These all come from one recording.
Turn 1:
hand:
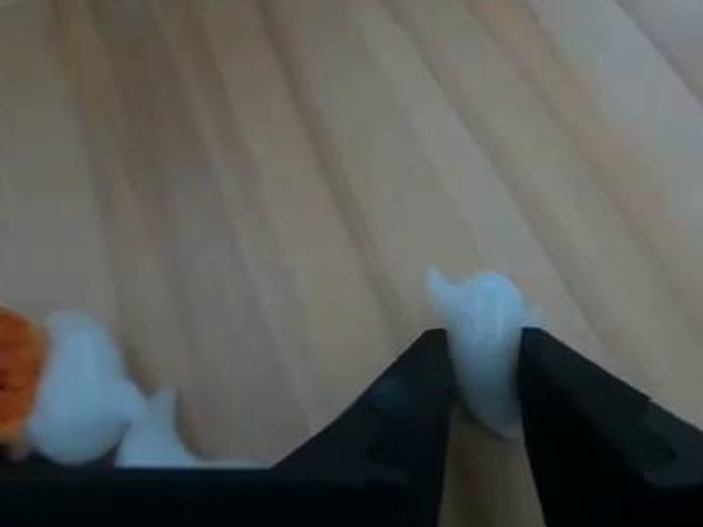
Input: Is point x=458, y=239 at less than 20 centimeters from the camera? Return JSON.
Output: {"result": true}
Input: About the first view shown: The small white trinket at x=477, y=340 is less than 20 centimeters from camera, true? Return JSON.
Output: {"result": true}
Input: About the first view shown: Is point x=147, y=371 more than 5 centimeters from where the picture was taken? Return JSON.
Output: {"result": true}
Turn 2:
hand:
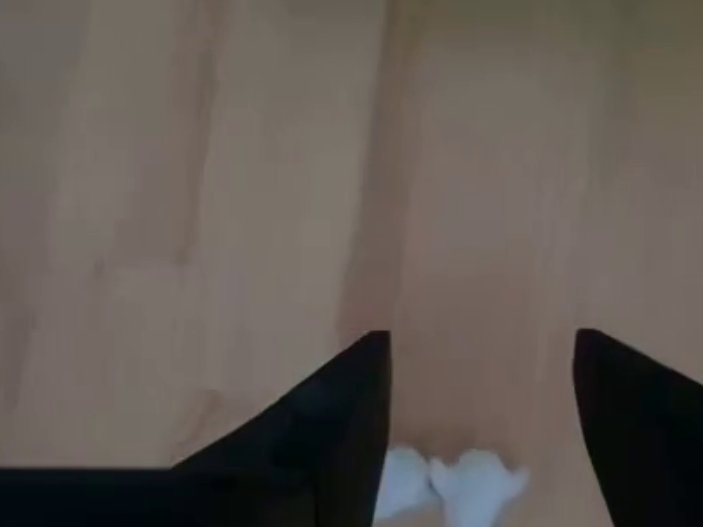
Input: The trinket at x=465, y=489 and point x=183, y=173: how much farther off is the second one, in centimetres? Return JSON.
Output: {"result_cm": 2.9}
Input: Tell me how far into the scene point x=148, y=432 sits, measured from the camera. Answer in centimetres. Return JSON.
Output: {"result_cm": 16.8}
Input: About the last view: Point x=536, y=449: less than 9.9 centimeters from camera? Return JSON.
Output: {"result": false}
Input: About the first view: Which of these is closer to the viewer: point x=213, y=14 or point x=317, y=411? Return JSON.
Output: {"result": "point x=317, y=411"}
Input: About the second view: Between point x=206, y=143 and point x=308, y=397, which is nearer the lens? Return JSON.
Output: {"result": "point x=308, y=397"}
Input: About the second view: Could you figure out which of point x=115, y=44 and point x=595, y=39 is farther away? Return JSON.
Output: {"result": "point x=115, y=44"}
